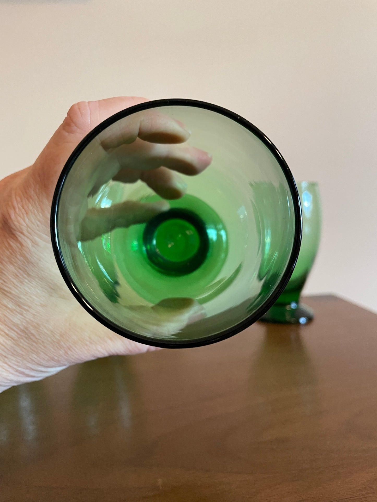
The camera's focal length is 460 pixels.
Operator: What would you say the width of the goblet rim located at (161, 341) is? Roughly is fine. Don't use digits.
Robot: seven centimetres
Operator: Is the goblet rim located at (161, 341) or the dark green goblet base located at (289, 314) the nearer one?
Robot: the goblet rim
Operator: What's the length of the vector from the goblet rim located at (161, 341) to the dark green goblet base located at (289, 314)? Roughly is fine. Don't use digits.
Robot: seventeen centimetres
